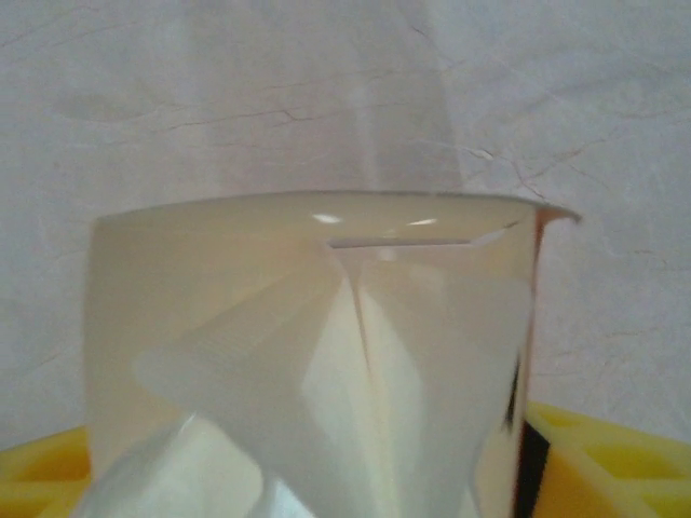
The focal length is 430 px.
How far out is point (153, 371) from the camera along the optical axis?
0.172m

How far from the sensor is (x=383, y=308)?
0.151 m

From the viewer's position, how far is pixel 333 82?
156 millimetres

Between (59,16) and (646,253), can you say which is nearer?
(646,253)

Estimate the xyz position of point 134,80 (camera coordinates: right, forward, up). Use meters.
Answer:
(-0.085, 0.173, 0.074)

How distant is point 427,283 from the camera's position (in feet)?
0.483

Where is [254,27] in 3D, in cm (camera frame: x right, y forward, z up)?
(-3.3, 16.2, 9.0)

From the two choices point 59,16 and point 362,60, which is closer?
point 362,60

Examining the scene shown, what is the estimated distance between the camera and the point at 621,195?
136 millimetres

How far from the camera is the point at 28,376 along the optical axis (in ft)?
0.608

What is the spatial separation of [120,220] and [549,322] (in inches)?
6.63

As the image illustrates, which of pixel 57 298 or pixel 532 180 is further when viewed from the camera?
pixel 57 298

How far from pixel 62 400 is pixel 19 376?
24 mm

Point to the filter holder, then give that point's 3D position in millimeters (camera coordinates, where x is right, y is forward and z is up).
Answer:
(312, 325), at (-10, 156, -24)

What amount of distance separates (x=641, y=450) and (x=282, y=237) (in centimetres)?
12.1

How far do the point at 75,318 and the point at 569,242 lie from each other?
196 millimetres

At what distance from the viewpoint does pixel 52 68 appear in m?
0.181

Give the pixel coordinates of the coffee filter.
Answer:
(362, 366)

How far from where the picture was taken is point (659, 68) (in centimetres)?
13.4
